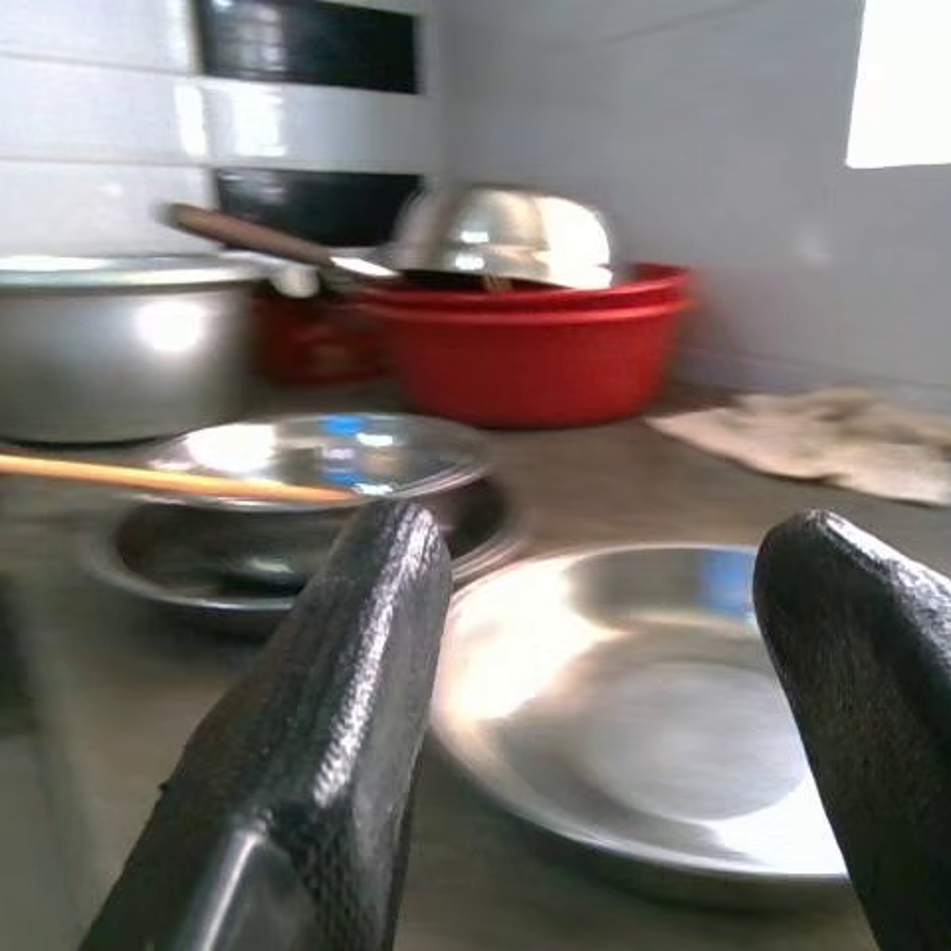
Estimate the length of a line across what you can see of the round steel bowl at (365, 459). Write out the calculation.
Real size ≈ 14.4 cm
Edges: (184, 471), (488, 451)
Size in pixels = √((488 - 184)² + (471 - 451)²) = 305 px
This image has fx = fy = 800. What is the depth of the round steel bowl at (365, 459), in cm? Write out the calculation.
Depth = focal length × real size / size in pixels = 800 × 14.4 / 305 = 37.8 cm
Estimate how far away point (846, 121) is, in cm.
61.7
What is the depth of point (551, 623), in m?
0.28
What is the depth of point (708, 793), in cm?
22.1
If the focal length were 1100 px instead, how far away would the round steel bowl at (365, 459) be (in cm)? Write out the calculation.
Depth = focal length × real size / size in pixels = 1100 × 14.4 / 305 = 51.9 cm
